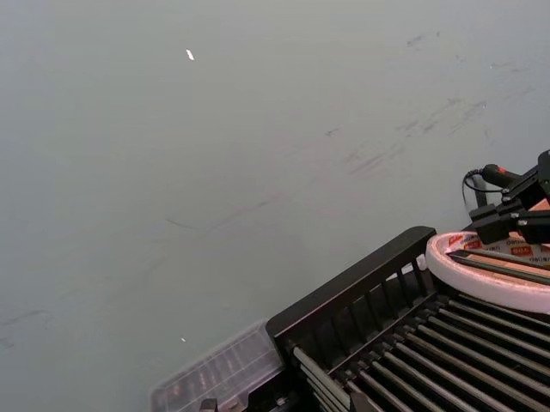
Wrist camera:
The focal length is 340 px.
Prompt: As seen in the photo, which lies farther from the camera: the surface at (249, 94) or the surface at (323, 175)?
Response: the surface at (323, 175)

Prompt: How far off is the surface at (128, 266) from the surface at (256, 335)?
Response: 0.198 m

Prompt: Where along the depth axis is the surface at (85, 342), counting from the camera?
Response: 0.430 m

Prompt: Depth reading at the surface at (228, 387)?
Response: 0.386 m

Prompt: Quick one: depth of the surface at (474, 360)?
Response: 0.329 m

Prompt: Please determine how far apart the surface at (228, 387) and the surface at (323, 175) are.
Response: 0.302 m

